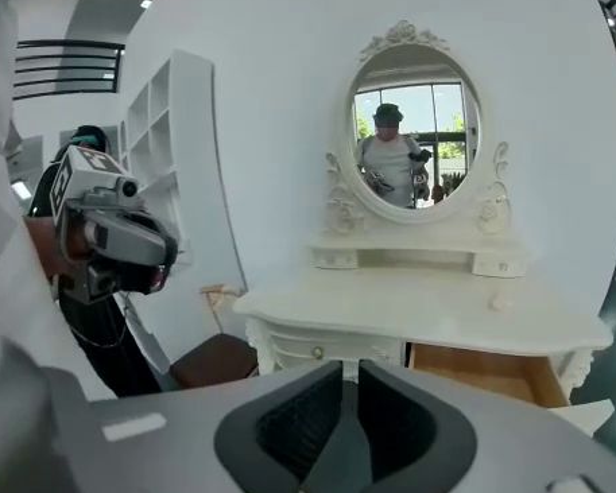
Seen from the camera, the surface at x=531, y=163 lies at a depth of 39.5 cm.
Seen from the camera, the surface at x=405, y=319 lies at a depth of 39.5 cm.
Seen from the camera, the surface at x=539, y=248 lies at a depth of 42.7 cm.
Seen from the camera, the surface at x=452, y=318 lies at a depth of 35.6 cm.
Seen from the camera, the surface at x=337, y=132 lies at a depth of 71.2 cm.
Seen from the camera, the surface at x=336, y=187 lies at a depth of 77.0 cm.
